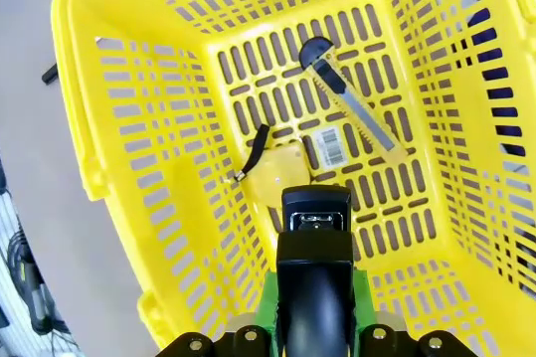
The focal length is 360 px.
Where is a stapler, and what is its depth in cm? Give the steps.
Location: (313, 303)
Endpoints: (277, 296), (354, 296)
Size in the image = 354 - 277 = 77 px
Real size ≈ 2.6 cm
Distance from the camera = focal length × real size / size in the image = 360 × 2.6 / 77 = 12.2 cm
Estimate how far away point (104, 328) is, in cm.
42.1
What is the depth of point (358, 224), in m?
0.364
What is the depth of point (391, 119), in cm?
34.6
